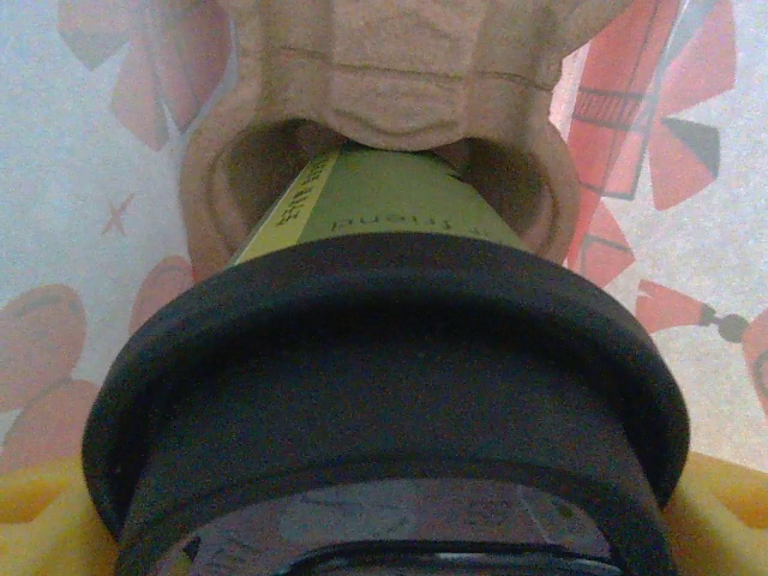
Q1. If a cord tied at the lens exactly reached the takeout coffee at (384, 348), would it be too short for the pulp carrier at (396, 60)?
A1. yes

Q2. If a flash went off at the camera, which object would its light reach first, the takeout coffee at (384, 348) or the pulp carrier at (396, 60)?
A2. the takeout coffee

